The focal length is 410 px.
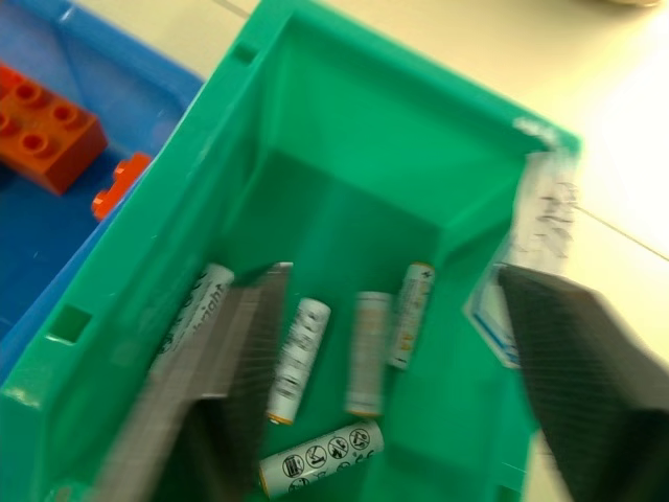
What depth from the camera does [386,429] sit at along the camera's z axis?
175mm

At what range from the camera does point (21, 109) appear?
158mm

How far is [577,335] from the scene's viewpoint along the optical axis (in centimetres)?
6.8

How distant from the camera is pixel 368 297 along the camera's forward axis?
0.19 meters

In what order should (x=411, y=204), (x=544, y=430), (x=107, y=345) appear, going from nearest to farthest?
(x=544, y=430) < (x=107, y=345) < (x=411, y=204)

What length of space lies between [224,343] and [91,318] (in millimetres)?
43

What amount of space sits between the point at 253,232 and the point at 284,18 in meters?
0.09

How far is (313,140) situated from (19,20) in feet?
0.37

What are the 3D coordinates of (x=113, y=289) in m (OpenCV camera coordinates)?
(-0.049, 0.009, 0.093)

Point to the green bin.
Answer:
(345, 135)

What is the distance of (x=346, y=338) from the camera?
0.19 m

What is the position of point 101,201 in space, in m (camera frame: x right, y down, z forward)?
(-0.090, -0.019, 0.162)

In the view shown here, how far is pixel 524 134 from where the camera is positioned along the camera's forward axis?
138 mm

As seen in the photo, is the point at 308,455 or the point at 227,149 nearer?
the point at 227,149

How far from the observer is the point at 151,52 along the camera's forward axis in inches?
5.17

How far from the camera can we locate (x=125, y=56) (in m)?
0.13

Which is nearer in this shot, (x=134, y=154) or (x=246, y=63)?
(x=246, y=63)
